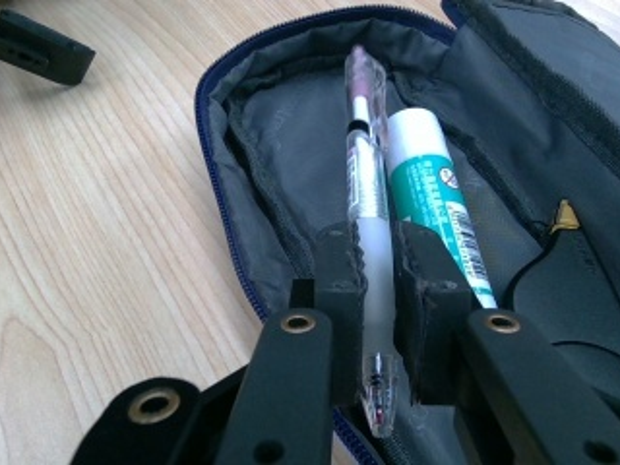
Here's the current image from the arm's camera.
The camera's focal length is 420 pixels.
the unzipped dark pencil case at pixel x=607, y=175 depth (cm):
13.2
the spot at x=175, y=345 observed depth (cm):
15.6
the white-and-green tube at pixel x=433, y=194 depth (from camera) (cm):
14.9
the spot at x=124, y=80 distance from lens (cm):
23.5
distance from camera to the spot at x=190, y=66 (cm):
23.7
how much farther the spot at x=427, y=86 is than the spot at x=421, y=361 (cm):
12.7
camera-nearest of the spot at x=462, y=233 and the spot at x=442, y=345:
spot at x=442, y=345
